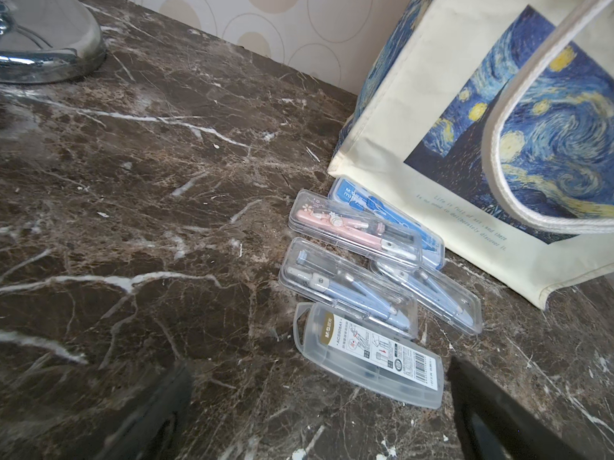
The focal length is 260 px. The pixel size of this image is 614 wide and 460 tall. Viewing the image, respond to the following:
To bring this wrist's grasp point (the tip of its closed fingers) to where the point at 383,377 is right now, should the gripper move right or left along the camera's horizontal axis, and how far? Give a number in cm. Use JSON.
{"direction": "right", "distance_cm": 5.5}

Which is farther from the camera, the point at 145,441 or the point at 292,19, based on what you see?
the point at 292,19

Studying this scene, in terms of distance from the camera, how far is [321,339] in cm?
19.5

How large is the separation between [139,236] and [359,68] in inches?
17.88

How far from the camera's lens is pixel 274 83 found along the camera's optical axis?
0.386 m

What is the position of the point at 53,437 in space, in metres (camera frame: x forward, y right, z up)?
(0.138, -0.129, -0.099)

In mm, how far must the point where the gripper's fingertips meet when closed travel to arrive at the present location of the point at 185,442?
115

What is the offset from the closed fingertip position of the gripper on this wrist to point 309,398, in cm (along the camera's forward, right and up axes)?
(9.3, -0.2, -6.5)

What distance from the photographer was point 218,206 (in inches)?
9.57

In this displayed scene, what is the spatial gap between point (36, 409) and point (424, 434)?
25.3 cm

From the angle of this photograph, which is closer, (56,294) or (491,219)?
(56,294)

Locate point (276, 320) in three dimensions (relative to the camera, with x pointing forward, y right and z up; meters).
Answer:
(0.209, -0.023, -0.068)

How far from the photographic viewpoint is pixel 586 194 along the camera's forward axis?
9.72 inches

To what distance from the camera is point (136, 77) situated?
0.943ft

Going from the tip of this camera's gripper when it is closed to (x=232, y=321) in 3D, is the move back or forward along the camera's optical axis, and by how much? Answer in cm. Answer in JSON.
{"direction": "forward", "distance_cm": 10.1}

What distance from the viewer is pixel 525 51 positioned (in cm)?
19.5

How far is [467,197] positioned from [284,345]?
0.811ft

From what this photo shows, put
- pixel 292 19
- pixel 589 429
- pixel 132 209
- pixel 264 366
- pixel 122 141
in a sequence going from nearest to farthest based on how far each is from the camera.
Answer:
pixel 264 366
pixel 132 209
pixel 122 141
pixel 589 429
pixel 292 19

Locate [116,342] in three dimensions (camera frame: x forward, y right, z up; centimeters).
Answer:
(16.6, -11.7, -6.5)

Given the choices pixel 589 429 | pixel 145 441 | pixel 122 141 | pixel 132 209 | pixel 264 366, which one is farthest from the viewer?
pixel 589 429

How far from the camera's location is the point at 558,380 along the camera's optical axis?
29.2cm

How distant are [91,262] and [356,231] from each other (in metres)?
0.213

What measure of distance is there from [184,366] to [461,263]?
0.348 meters

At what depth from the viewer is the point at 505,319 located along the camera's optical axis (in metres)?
0.312

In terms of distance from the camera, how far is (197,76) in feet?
1.071

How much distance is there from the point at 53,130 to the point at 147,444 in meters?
0.256

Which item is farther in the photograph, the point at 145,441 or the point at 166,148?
the point at 166,148
